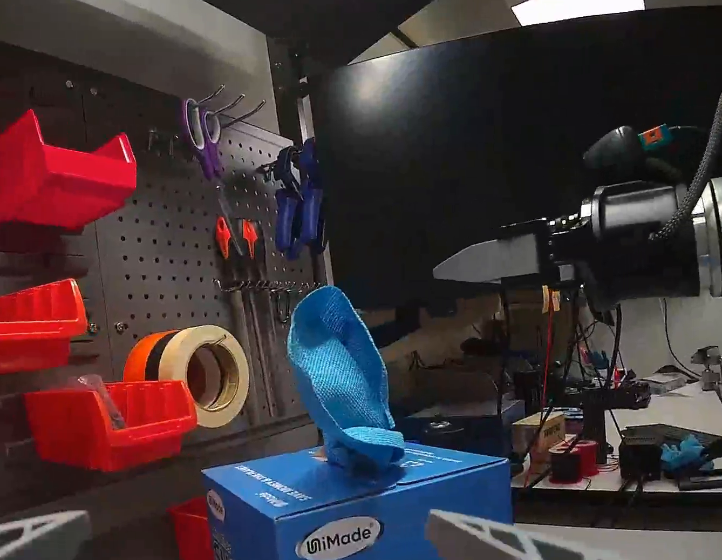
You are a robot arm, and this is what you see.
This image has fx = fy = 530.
Pixel (624, 339) lies at roughly 231.3cm from the camera.
The distance from the camera to the towel at (341, 364) is 35.5cm.
Pixel (71, 238) has a depth from the camera of 56.8cm.
Taking pixel (59, 417) as the reference, pixel (101, 476) is farther away by 9.9cm.
